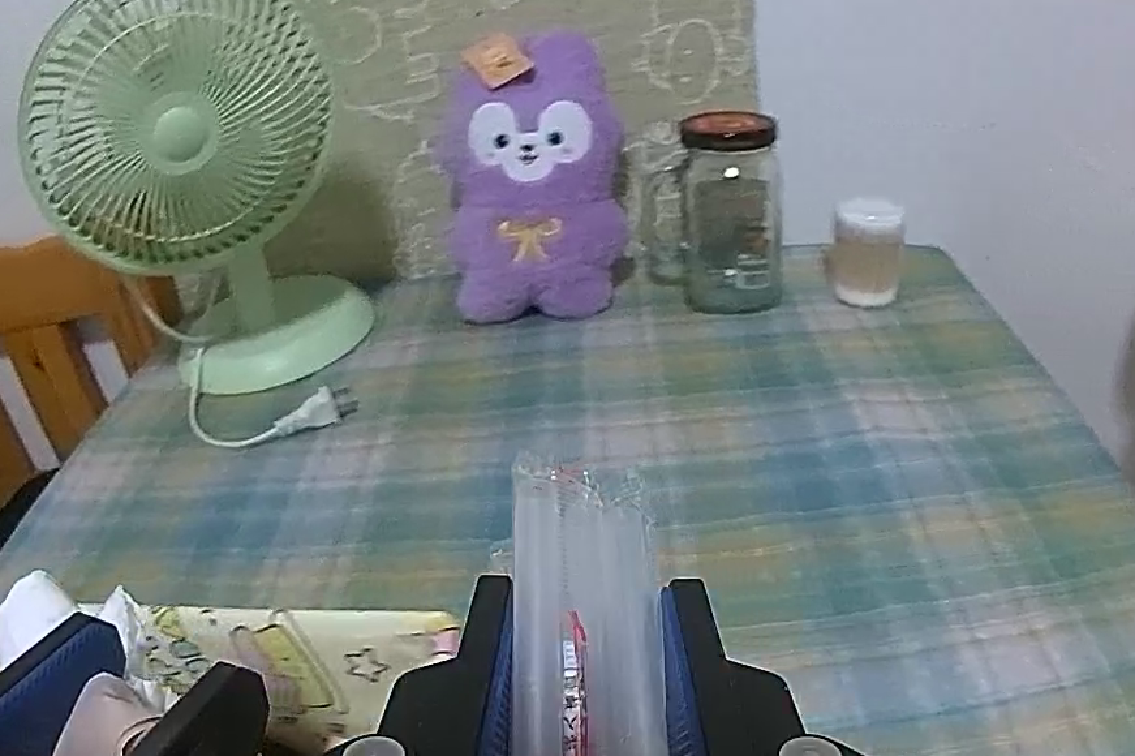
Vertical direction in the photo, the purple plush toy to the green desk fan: up.
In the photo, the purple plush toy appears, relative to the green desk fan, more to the right.
